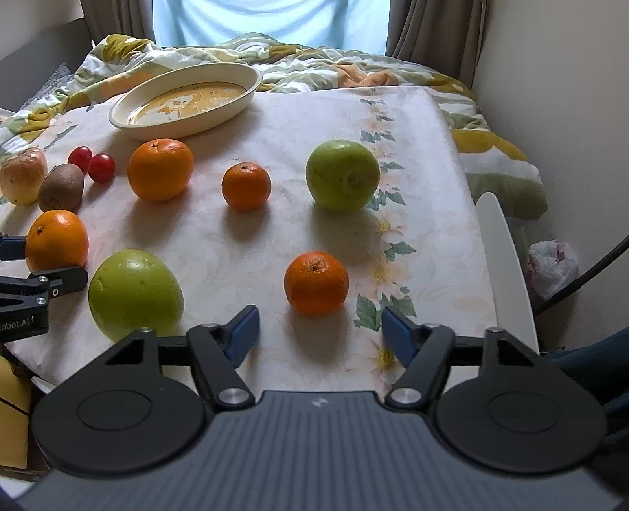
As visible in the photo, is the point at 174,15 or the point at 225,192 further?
the point at 174,15

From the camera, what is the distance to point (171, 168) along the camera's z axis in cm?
19.6

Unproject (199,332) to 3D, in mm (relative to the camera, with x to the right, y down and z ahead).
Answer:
(-38, 30, 87)

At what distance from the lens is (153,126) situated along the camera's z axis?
236mm

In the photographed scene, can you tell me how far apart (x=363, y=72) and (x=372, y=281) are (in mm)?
881

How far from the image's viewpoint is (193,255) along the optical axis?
186 mm

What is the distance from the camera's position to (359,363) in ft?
0.481

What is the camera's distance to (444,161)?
0.832 ft

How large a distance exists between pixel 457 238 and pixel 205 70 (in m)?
0.398

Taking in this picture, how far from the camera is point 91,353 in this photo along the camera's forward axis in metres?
0.132

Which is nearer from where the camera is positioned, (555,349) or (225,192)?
(225,192)

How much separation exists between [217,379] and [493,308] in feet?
0.539

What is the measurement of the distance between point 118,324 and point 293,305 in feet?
0.310

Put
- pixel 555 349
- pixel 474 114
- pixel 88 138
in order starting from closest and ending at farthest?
pixel 88 138
pixel 555 349
pixel 474 114

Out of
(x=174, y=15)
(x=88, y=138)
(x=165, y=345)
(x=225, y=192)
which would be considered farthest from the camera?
(x=174, y=15)

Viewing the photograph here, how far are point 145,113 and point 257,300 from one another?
1.026 ft

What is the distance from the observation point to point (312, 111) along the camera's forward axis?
31.9 centimetres

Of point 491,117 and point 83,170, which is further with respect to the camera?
point 491,117

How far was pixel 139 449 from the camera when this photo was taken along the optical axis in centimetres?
3.5

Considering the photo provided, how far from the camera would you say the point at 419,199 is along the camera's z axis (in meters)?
0.228

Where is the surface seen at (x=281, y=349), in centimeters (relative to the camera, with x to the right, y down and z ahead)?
(-2.0, 5.8, 15.1)

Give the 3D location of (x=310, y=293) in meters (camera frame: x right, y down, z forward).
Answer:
(-0.004, 0.027, 0.150)

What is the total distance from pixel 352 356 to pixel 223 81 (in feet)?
1.288
